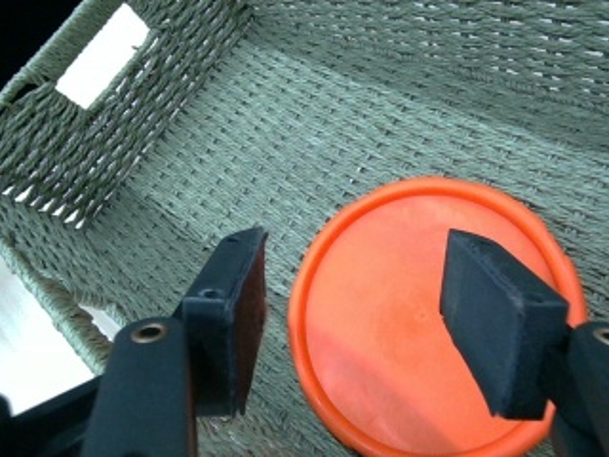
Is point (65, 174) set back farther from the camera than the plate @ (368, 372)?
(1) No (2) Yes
(2) Yes
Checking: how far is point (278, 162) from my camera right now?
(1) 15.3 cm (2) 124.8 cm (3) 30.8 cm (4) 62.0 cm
(3) 30.8 cm
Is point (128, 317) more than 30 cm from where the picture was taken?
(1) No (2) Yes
(1) No
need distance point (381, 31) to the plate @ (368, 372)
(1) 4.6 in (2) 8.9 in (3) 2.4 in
(2) 8.9 in
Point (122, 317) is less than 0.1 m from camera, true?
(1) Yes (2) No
(2) No
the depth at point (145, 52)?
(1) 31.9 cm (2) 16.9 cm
(1) 31.9 cm
